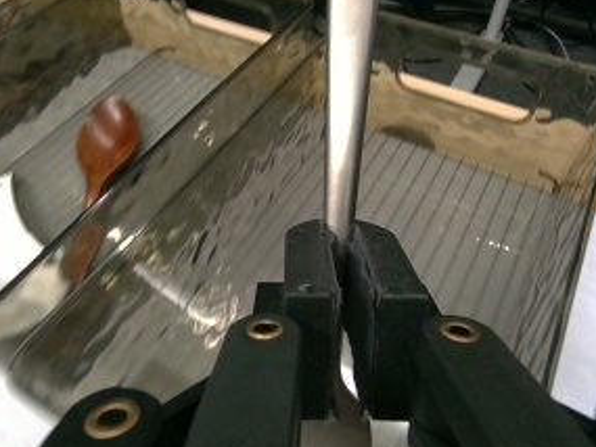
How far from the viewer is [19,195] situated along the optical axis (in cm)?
29.3

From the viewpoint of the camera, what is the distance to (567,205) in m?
0.229

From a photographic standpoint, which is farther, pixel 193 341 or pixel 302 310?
pixel 193 341

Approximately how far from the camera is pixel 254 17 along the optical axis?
1.075ft

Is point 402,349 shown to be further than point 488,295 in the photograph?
No

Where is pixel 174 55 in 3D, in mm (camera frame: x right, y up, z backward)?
(-102, 139, -372)

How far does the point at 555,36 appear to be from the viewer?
4.874 ft

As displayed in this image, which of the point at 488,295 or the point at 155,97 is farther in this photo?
the point at 155,97

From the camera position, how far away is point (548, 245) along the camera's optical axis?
8.99 inches

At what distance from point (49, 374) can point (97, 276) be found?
3.8 cm

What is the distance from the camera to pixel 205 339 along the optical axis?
0.230 m

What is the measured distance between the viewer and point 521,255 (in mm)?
257

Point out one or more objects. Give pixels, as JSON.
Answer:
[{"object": "flat metal strip", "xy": [348, 99]}]

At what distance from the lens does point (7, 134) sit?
12.63 inches

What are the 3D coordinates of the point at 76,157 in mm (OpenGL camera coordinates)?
(-153, 45, -310)

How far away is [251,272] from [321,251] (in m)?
0.166

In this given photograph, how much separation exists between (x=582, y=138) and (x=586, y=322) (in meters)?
0.102

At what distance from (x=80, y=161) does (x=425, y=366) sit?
284mm
